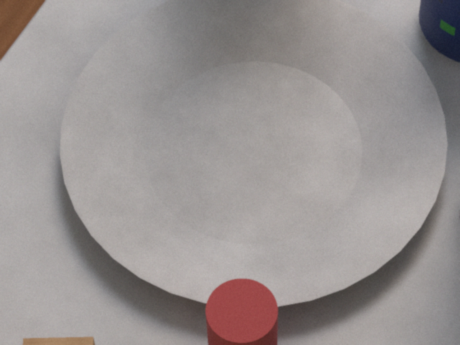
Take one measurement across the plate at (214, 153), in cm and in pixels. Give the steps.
Physical span ≈ 20.3 cm
Edge pixels: (60, 153), (445, 153)
Span in the image = 445 − 60 = 385 px
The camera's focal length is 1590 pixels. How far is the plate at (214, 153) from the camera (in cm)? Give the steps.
Depth = focal length × physical span ÷ span in the image = 1590 × 20.3 ÷ 385 = 83.8 cm
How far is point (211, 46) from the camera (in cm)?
88.4
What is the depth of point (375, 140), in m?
0.85
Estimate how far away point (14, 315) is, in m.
0.81
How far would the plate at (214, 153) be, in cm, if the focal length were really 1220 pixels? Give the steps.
Depth = focal length × physical span ÷ span in the image = 1220 × 20.3 ÷ 385 = 64.3 cm
